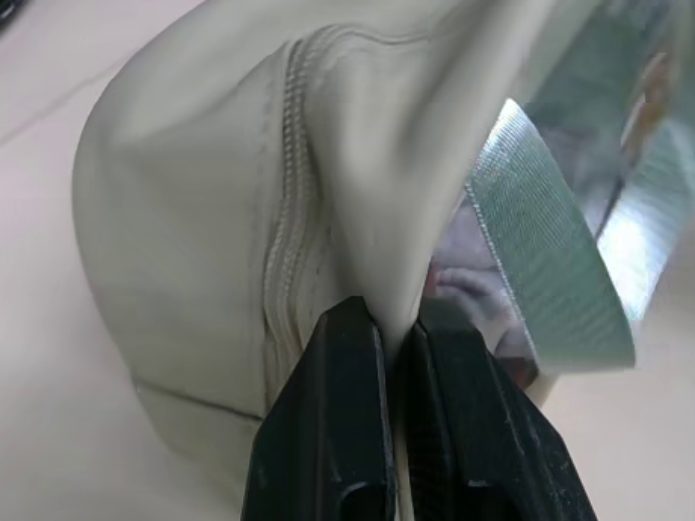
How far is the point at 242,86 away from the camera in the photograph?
10.7cm

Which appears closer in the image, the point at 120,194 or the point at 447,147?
the point at 447,147

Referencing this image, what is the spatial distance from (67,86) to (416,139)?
0.347m

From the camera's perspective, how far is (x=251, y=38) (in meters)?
0.117

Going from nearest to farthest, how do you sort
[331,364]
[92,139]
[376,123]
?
[331,364] → [376,123] → [92,139]

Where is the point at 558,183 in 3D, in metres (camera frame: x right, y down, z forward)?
(0.037, -0.014, 0.107)

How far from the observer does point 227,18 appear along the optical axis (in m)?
0.121

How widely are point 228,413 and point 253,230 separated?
5.8 centimetres

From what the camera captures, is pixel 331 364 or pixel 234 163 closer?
pixel 331 364

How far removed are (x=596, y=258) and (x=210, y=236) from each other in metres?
0.073

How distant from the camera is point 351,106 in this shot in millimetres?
95

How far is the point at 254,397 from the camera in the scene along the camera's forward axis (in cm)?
12.5

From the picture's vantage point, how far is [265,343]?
114mm

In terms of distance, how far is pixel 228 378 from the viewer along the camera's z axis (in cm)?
12.5

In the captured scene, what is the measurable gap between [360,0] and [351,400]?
0.089m

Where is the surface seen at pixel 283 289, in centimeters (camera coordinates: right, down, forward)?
(-1.2, 0.5, 10.7)

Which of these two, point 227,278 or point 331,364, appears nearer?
point 331,364

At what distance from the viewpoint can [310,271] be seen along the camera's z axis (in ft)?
0.336

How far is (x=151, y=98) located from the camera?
0.113 meters

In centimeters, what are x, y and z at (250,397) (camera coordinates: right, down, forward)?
(-2.1, 2.9, 12.6)

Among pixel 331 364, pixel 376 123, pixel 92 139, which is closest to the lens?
pixel 331 364

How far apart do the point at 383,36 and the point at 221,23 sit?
0.115 ft
